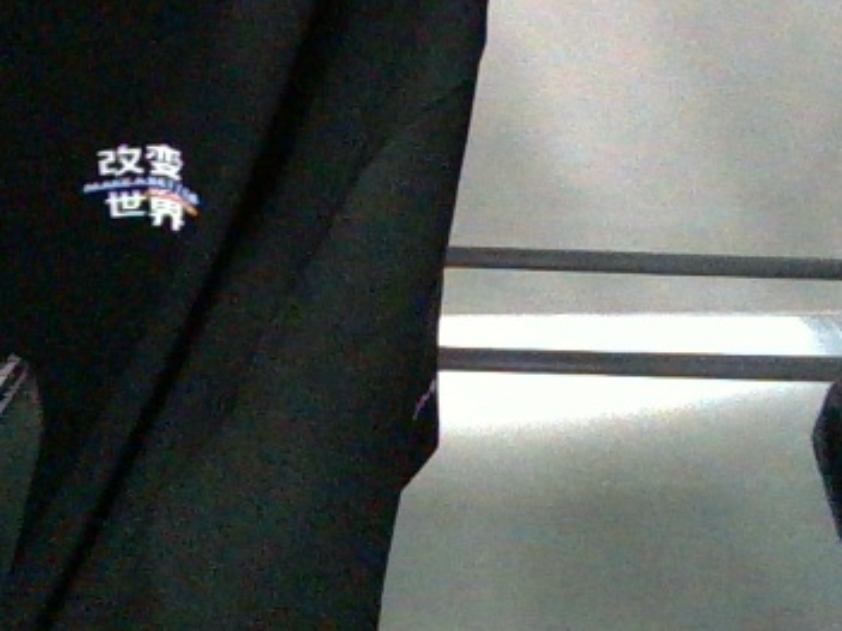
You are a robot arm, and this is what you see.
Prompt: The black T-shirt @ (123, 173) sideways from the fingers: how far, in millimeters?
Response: 78 millimeters to the left

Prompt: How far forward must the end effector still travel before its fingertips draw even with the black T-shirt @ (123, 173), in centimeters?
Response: Roughly 19.8 centimeters

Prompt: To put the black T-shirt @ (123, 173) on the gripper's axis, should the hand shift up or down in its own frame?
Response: Down

